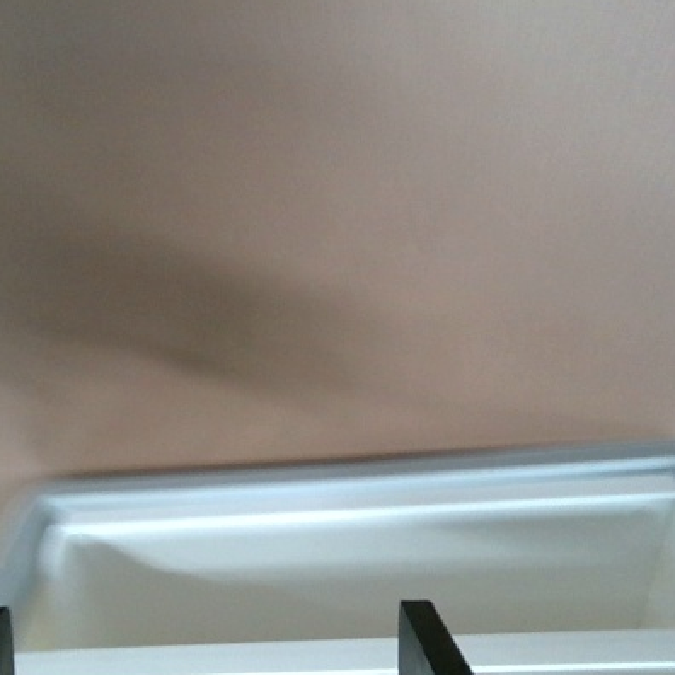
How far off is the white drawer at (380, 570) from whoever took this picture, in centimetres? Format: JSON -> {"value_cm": 27.2}
